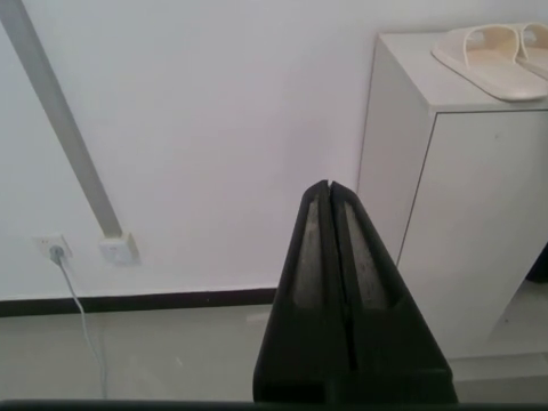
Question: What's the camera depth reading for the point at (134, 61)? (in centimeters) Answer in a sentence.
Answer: Seen from the camera, the point at (134, 61) lies at a depth of 59.2 cm.

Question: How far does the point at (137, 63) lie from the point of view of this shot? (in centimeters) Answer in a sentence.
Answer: The camera sees the point at (137, 63) at a depth of 59.3 cm.

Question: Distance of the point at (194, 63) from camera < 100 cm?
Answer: yes

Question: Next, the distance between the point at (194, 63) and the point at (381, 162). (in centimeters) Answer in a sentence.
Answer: The distance separating the point at (194, 63) and the point at (381, 162) is roughly 33.5 cm.

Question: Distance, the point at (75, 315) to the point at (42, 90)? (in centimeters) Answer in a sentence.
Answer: In the real scene, the point at (75, 315) and the point at (42, 90) are separated by 60.0 cm, point to point.

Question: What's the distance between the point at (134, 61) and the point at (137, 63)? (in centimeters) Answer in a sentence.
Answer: The distance of the point at (134, 61) from the point at (137, 63) is about 0.6 cm.

